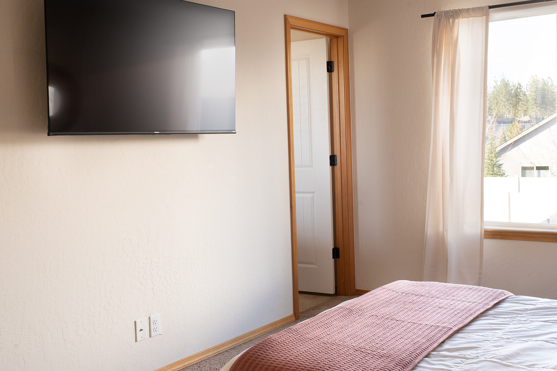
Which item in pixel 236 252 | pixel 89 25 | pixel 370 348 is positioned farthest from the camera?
pixel 236 252

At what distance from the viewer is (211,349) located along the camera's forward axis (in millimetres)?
3142

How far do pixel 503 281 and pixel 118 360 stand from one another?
2582 millimetres

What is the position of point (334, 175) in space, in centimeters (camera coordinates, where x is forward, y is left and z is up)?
(426, -46, 8)

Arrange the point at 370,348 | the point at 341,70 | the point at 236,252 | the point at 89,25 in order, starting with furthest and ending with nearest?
the point at 341,70 > the point at 236,252 > the point at 89,25 > the point at 370,348

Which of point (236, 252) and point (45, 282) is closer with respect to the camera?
point (45, 282)

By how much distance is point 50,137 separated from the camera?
2398 millimetres

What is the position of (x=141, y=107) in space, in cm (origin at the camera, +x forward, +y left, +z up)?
(260, 68, 39)

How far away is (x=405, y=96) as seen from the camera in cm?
396

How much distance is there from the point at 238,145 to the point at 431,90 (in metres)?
1.56

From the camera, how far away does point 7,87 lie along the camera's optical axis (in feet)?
7.35

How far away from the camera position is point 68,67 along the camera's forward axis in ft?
7.54

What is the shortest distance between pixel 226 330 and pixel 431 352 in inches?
68.9

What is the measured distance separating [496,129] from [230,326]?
2294 mm

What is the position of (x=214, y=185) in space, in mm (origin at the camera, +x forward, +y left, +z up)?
(3164, 385, -3)

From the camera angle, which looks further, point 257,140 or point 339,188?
point 339,188

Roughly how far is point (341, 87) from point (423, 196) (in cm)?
108

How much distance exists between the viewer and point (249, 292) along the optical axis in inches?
134

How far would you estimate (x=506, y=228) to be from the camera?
363 cm

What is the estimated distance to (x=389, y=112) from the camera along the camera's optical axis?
4036 millimetres

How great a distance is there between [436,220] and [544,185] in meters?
0.76

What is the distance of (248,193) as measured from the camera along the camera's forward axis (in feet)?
11.1
